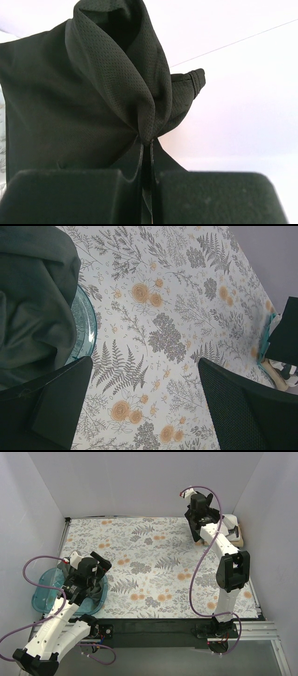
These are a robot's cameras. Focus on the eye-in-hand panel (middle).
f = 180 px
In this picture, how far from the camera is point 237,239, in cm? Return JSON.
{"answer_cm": 56.8}
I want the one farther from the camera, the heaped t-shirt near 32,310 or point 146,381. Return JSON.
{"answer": "point 146,381"}
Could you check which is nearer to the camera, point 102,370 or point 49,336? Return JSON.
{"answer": "point 49,336"}
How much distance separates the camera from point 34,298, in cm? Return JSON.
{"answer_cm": 20.3}
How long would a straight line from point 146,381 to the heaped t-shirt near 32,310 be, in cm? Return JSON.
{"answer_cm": 25.2}
